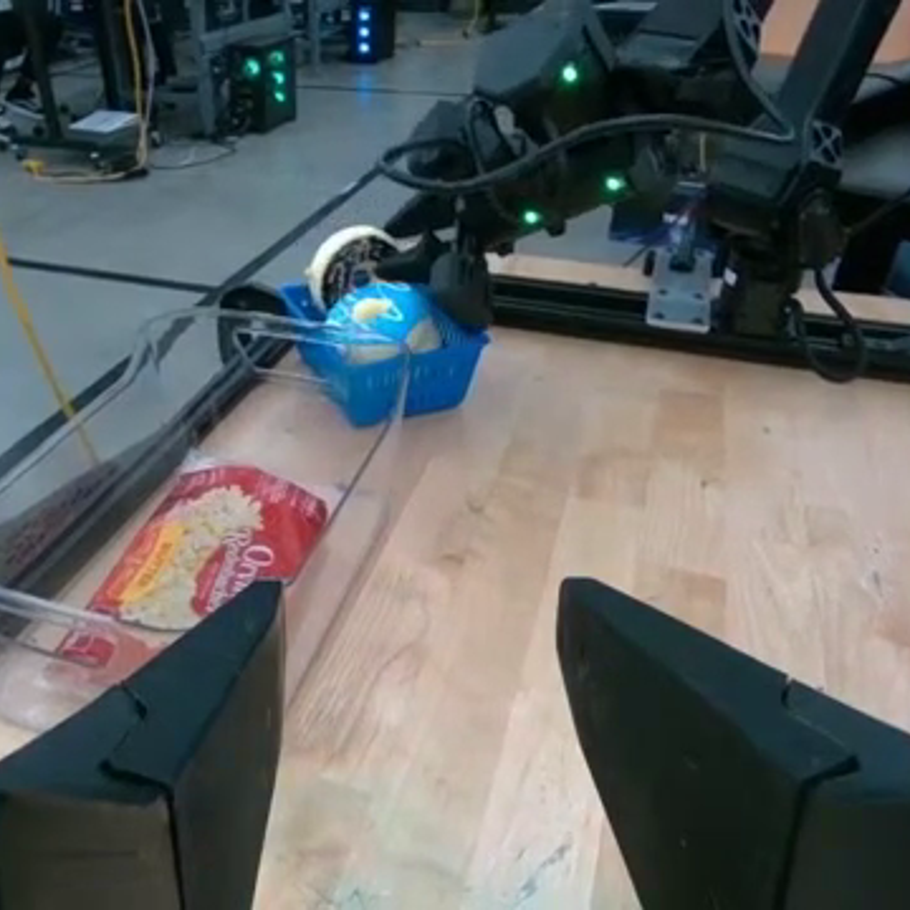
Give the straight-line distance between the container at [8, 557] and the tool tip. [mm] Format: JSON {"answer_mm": 382}
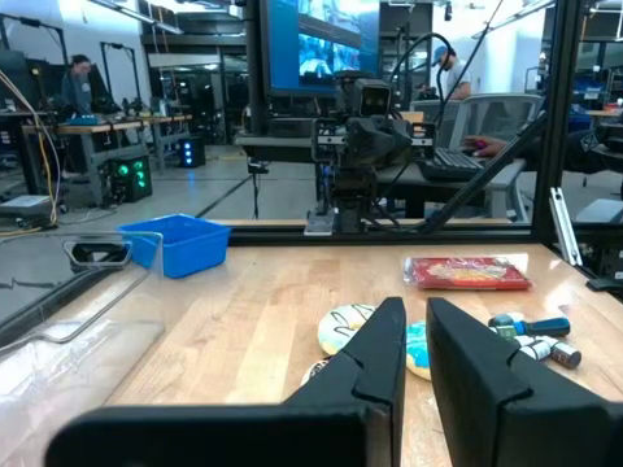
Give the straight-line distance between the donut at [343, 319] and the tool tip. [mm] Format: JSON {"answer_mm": 361}
